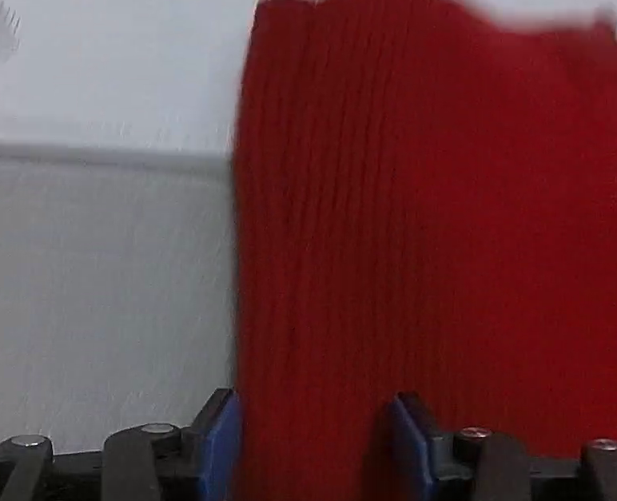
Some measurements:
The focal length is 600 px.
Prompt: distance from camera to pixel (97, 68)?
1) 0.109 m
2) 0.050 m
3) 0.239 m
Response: 3) 0.239 m

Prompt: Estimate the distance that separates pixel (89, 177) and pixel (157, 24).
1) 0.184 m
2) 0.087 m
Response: 2) 0.087 m

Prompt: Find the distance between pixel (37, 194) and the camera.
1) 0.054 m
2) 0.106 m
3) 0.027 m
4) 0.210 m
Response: 4) 0.210 m

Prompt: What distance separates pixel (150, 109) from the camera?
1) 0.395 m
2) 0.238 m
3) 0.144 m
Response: 2) 0.238 m

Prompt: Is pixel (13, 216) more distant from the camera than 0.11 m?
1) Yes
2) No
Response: 1) Yes

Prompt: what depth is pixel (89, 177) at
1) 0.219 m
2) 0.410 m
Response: 1) 0.219 m

